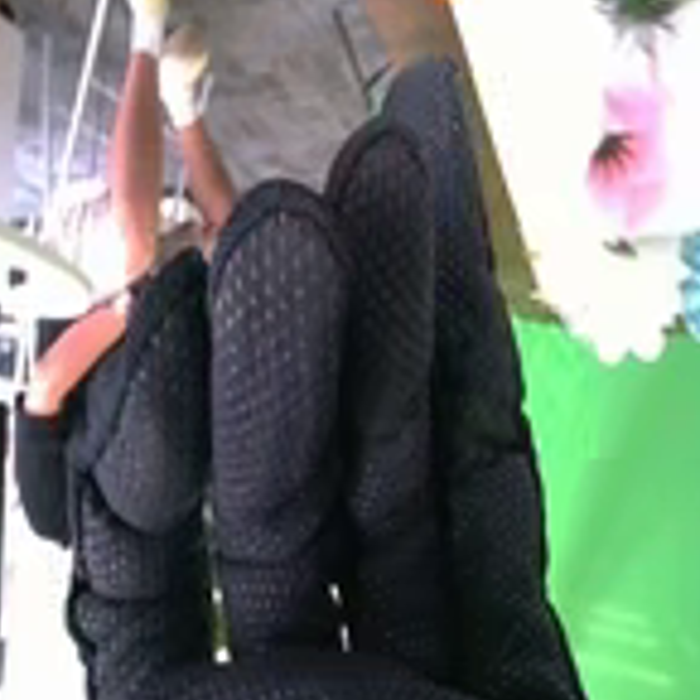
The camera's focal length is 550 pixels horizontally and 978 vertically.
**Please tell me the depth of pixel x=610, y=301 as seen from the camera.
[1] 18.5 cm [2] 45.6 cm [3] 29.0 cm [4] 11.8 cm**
3

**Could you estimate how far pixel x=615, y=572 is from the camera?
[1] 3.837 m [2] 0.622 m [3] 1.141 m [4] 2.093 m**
3

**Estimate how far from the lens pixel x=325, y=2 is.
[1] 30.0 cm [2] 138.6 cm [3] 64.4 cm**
2

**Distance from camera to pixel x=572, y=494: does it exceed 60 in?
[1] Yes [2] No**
2

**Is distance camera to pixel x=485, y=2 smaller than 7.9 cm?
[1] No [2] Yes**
1

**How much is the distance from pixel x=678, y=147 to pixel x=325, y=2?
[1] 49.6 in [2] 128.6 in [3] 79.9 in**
1

